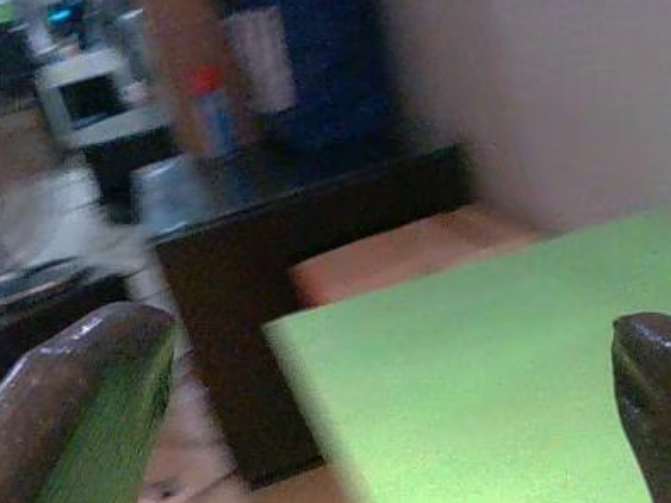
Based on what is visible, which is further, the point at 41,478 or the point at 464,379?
the point at 464,379

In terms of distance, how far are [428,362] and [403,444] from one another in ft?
0.34

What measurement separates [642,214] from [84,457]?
2.618 ft

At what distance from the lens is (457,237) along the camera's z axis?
1.01 meters

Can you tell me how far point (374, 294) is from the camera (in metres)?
0.73

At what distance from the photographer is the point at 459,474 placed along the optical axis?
45.3cm

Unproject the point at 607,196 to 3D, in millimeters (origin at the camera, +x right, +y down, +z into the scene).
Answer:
(328, -66, 833)

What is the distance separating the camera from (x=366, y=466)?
1.566 ft

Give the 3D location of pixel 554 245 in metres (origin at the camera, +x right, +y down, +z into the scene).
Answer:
(0.239, -0.005, 0.754)

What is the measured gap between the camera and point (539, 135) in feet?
3.00

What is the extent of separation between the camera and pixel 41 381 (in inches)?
2.85

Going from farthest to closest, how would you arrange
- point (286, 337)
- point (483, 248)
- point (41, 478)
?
point (483, 248) → point (286, 337) → point (41, 478)

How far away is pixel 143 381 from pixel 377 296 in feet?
2.10

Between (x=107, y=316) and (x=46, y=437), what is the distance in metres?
0.03

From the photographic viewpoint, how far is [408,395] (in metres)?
0.54

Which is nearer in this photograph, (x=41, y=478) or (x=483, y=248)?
(x=41, y=478)

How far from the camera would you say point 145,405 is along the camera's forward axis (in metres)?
0.09
